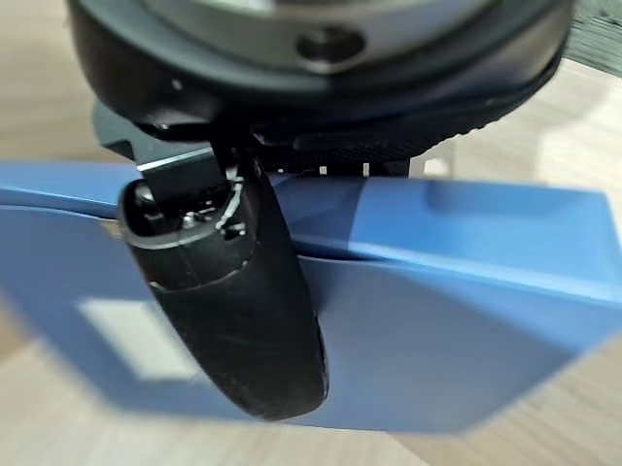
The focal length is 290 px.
Operator: Depth estimate for the surface at (420, 325), please. [centimetres] Number only.
Robot: 8.5
Operator: Where along the depth axis is the surface at (525, 347), counting from the camera (centimetres)? Number only.
Robot: 8.3
Operator: Which object lies further away from the lens, the surface at (55, 237) or the surface at (117, 347)?
Robot: surface at (117, 347)
Operator: How far from the camera would you say the surface at (503, 186) is (centimetres)? Number only.
Robot: 8.3
Operator: Please report the distance between the lens and the surface at (145, 338). [centimetres] Number only.
Robot: 13.6
Operator: the depth at the surface at (347, 401) (centimetres)? Number only.
Robot: 13.4
Operator: In the actual world, the surface at (347, 401) is how far from the surface at (420, 325) (centimetres)? Number only.
Robot: 7.1
